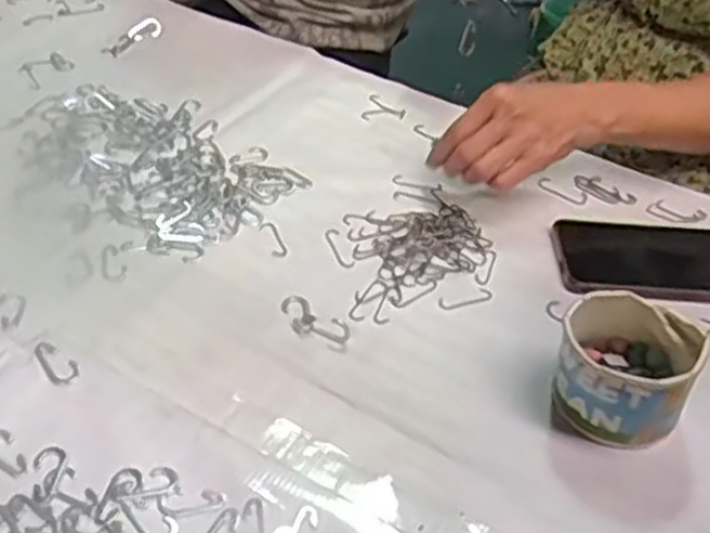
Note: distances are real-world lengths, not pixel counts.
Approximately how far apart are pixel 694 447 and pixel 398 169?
1.077 ft

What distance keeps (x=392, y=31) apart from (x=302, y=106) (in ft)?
1.189

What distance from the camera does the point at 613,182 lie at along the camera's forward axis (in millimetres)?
730

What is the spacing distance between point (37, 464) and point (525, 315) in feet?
1.140

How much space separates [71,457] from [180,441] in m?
0.063

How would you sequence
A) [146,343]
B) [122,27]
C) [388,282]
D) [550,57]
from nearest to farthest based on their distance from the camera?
[146,343], [388,282], [122,27], [550,57]

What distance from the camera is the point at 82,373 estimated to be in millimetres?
512

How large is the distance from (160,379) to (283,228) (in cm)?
17.6

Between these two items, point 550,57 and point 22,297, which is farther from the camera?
point 550,57

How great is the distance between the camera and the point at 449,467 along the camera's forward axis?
0.488 meters

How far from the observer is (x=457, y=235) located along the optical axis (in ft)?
2.133

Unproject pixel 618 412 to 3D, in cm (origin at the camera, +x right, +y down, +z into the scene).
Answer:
(15.5, 8.5, 48.2)

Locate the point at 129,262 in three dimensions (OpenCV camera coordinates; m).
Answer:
(-0.168, -0.003, 0.594)

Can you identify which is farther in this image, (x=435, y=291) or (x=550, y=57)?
(x=550, y=57)

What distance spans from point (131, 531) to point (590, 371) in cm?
27.3

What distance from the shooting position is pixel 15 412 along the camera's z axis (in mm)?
481

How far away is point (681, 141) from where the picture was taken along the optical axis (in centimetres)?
68.2

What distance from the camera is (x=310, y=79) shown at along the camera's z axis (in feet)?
2.664

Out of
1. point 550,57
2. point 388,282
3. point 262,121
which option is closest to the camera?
point 388,282

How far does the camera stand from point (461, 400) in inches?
20.83

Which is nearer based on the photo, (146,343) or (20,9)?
(146,343)

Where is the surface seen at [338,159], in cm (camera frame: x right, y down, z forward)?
(-1.5, -9.5, 71.7)

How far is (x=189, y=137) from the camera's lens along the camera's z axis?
713 millimetres
